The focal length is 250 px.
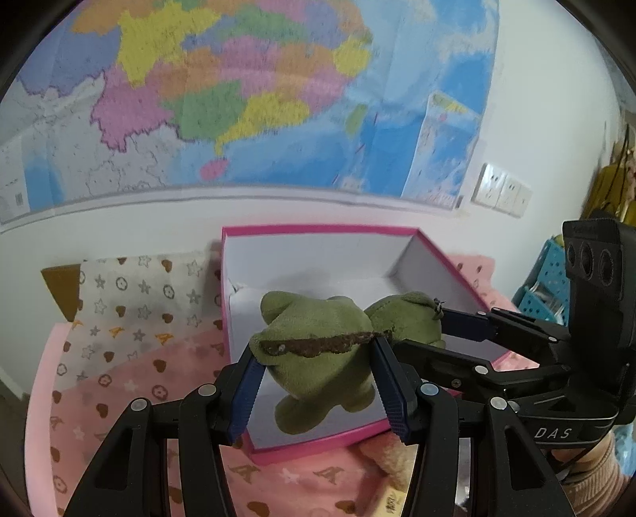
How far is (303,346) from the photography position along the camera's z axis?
10.3 centimetres

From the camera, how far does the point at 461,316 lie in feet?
0.499

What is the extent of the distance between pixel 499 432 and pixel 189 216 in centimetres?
35.4

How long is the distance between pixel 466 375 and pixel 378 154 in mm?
300

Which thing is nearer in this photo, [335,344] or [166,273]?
[335,344]

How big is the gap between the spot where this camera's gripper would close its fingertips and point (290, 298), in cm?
3.4

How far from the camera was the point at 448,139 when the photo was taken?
0.305 meters

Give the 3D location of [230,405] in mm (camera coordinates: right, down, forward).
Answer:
(-30, 42, 70)

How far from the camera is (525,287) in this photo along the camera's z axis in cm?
71.5

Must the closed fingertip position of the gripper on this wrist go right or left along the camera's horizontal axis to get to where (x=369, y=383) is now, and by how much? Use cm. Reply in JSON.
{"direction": "right", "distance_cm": 2.8}

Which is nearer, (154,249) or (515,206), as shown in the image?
(154,249)

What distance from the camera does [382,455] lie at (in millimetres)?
167

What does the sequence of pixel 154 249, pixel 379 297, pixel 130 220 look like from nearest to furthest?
pixel 130 220
pixel 154 249
pixel 379 297

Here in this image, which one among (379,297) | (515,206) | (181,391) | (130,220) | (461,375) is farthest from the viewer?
(515,206)

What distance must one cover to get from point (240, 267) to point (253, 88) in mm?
228

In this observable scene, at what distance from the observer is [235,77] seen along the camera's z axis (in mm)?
193

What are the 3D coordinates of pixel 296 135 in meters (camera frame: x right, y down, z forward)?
(-0.028, -0.175, 0.260)

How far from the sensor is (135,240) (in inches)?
10.92

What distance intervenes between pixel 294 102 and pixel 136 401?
0.305 m

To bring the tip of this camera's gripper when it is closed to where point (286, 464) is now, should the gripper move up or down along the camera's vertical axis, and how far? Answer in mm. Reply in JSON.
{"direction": "down", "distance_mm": 140}

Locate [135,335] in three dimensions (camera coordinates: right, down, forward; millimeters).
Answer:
(-240, 73, 249)

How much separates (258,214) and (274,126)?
0.120m

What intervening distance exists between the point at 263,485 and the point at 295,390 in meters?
0.149

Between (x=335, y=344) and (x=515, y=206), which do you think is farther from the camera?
(x=515, y=206)

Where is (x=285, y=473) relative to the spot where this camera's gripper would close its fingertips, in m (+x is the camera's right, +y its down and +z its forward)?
(-0.031, 0.146, 0.044)

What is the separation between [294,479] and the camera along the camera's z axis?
0.171m

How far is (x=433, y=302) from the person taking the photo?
0.143 metres
